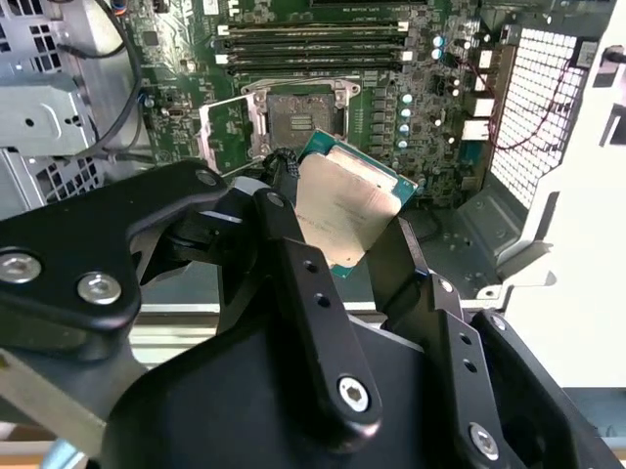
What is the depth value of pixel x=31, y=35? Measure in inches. 11.7 in
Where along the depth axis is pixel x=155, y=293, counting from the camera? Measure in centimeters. 28.1 cm
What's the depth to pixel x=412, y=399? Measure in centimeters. 7.9 cm
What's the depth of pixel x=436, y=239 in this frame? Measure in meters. 0.348 m
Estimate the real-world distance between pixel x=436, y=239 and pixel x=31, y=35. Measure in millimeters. 370 mm
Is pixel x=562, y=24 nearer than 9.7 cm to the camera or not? No
